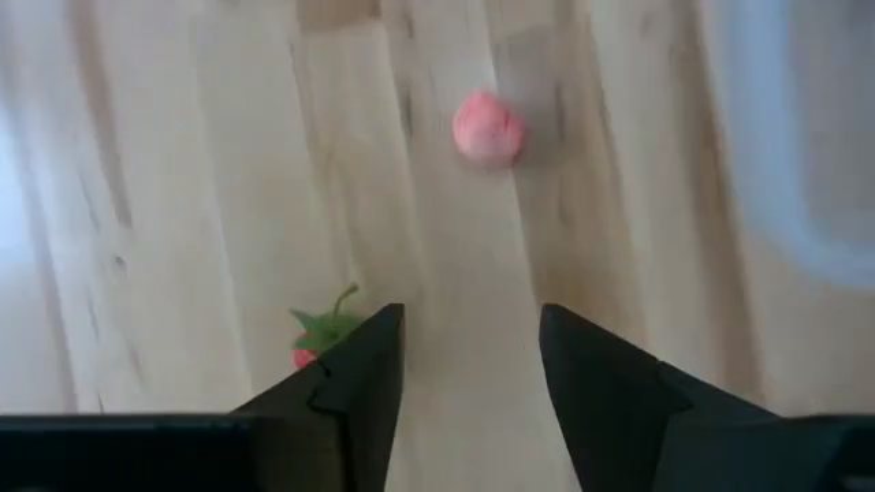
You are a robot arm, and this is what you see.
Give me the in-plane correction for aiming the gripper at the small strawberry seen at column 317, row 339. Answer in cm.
left 6.6 cm, down 5.1 cm
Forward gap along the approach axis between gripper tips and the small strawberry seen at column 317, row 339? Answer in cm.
about 7.7 cm
